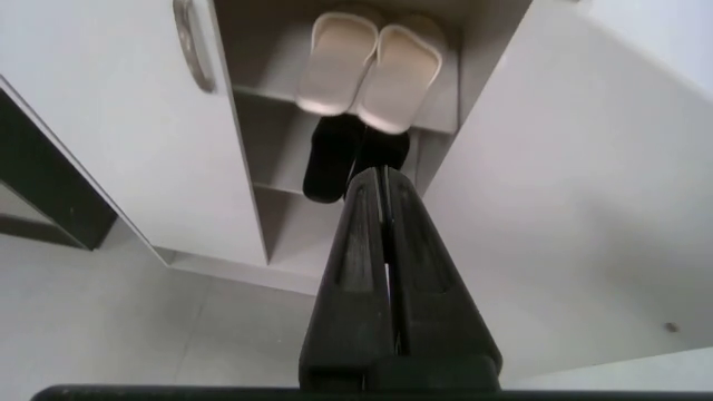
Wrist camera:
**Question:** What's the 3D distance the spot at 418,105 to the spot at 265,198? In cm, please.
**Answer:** about 55.4 cm

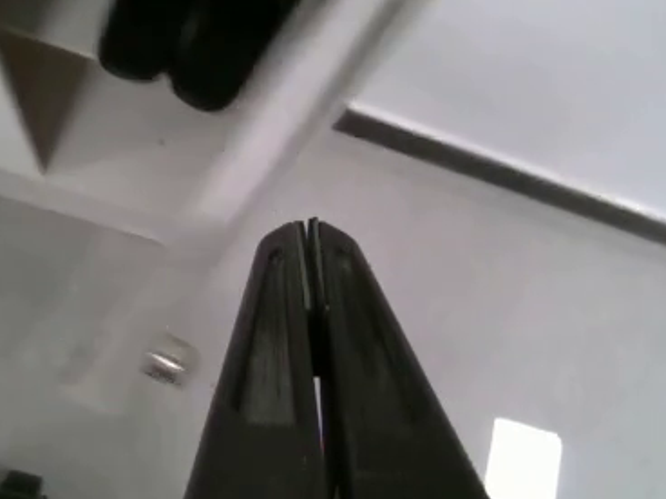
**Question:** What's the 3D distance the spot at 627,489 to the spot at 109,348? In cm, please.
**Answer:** about 93.5 cm

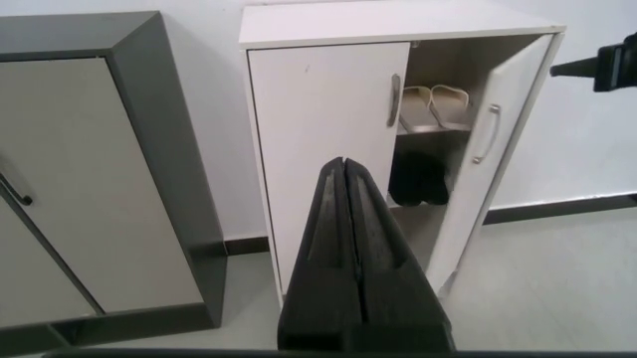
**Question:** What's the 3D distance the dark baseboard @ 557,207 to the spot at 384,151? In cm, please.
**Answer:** about 101.8 cm

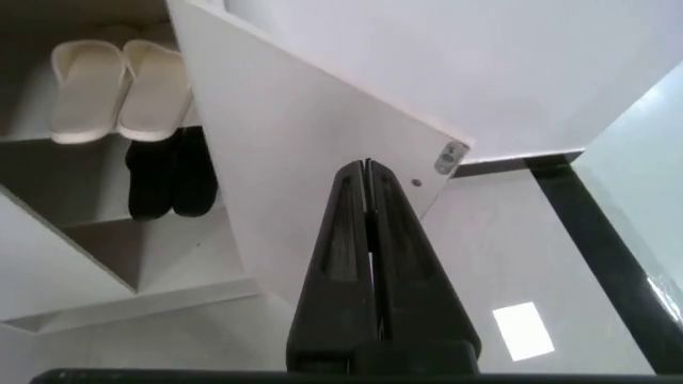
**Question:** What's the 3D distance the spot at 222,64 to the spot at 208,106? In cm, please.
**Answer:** about 7.6 cm

